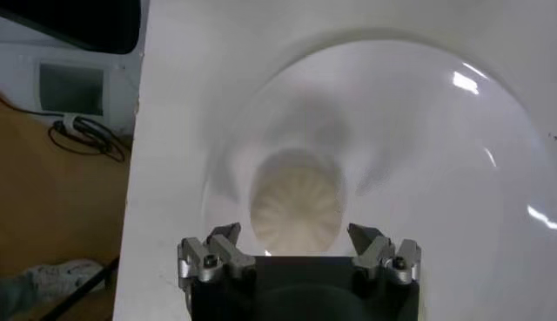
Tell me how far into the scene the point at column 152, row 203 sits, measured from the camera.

27 cm

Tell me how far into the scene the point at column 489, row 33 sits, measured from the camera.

28 cm

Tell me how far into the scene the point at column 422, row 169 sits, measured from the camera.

27 cm

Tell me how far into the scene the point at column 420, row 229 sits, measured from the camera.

27 cm

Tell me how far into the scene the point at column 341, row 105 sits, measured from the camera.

26 cm

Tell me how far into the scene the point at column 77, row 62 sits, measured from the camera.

76 cm

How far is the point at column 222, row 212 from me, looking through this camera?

26 cm

